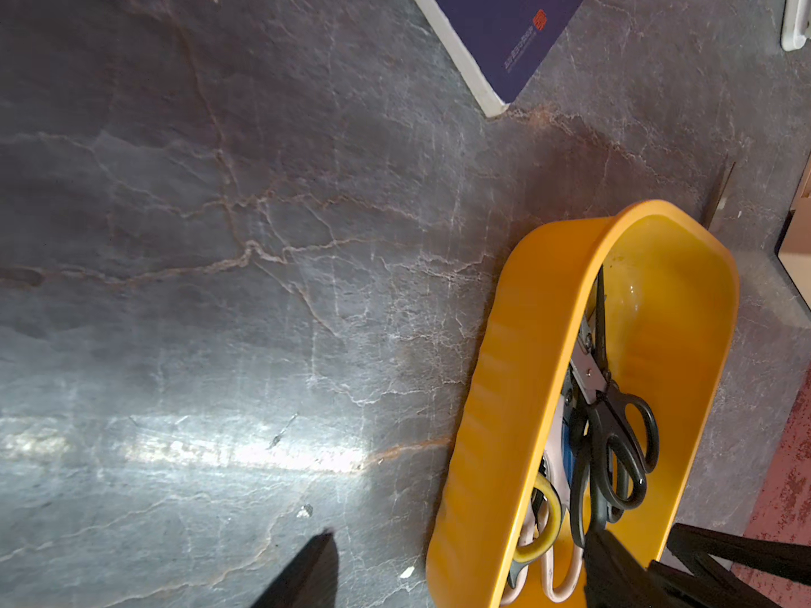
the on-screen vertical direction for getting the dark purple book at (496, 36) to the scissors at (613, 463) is down
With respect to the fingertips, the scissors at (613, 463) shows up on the right side of the frame.
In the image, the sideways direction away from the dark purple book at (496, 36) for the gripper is left.
